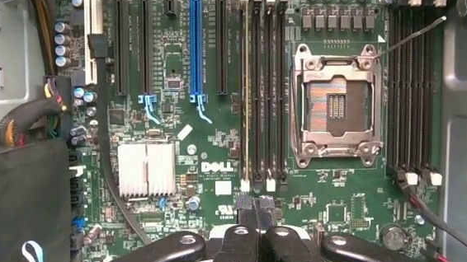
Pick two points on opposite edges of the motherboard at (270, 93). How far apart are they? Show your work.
Actual size ≈ 30.6 cm
Edges: (74, 101), (439, 87)
Apparent size = √((439 − 74)² + (101 − 87)²) = 365 px
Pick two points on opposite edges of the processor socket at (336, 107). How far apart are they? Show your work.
Actual size ≈ 8.4 cm
Edges: (336, 56), (336, 156)
Apparent size = 156 − 56 = 100 px
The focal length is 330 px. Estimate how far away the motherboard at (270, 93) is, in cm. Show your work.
Distance = focal length × actual size / apparent size = 330 × 30.6 / 365 = 27.7 cm
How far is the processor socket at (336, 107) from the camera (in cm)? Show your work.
Distance = focal length × actual size / apparent size = 330 × 8.4 / 100 = 27.7 cm
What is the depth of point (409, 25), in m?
0.271
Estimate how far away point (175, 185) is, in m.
0.274
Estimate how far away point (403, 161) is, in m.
0.274
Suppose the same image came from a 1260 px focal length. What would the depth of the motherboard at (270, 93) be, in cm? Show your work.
Distance = focal length × actual size / apparent size = 1260 × 30.6 / 365 = 105.6 cm
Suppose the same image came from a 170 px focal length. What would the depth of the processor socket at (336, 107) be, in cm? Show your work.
Distance = focal length × actual size / apparent size = 170 × 8.4 / 100 = 14.3 cm
